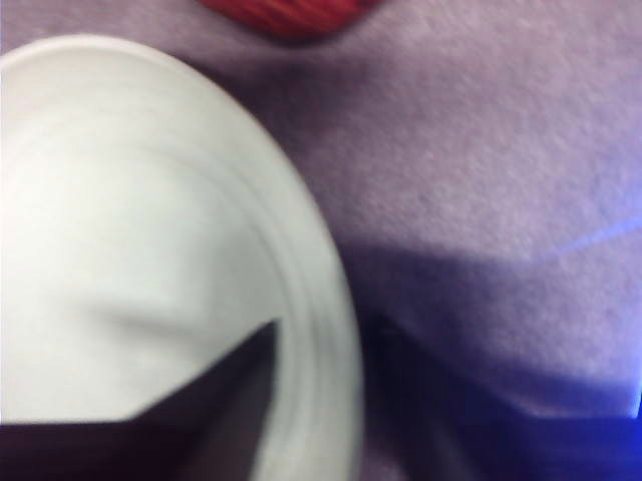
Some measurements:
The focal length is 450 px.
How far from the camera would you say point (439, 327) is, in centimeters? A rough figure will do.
About 13 cm.
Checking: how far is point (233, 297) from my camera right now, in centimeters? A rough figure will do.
About 15 cm.
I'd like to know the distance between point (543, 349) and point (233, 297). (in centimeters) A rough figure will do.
About 9 cm.
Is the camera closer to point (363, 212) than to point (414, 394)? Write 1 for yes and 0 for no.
0
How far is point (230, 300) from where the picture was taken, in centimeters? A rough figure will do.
About 15 cm.
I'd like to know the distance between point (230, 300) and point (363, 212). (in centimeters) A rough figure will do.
About 5 cm.
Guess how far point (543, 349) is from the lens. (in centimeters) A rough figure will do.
About 12 cm.
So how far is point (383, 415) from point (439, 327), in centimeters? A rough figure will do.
About 3 cm.
